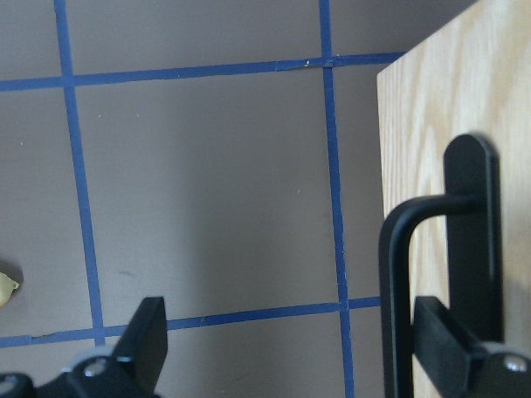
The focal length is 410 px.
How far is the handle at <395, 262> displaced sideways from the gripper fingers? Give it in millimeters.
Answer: 37 mm right.
